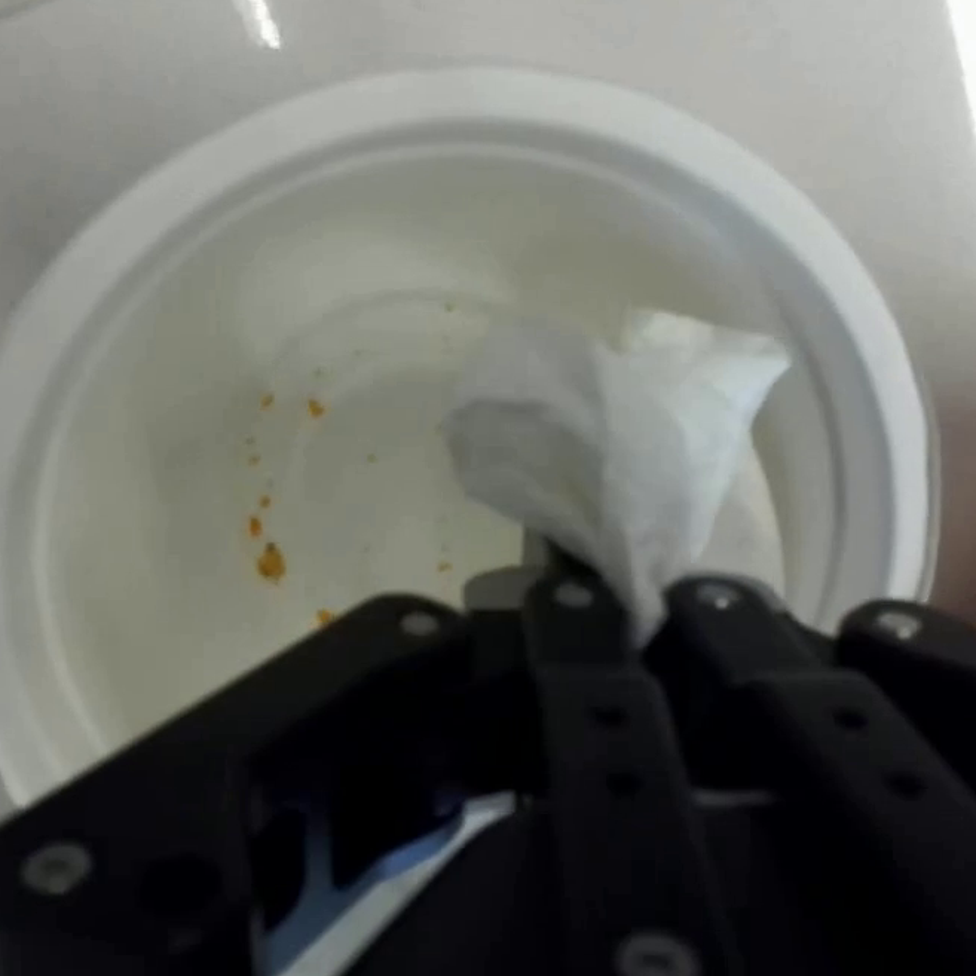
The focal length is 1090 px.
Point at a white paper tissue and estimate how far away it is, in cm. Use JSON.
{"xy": [597, 434], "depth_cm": 14.1}
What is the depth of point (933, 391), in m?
0.234
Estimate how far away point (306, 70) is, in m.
0.200
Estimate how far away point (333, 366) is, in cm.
21.1
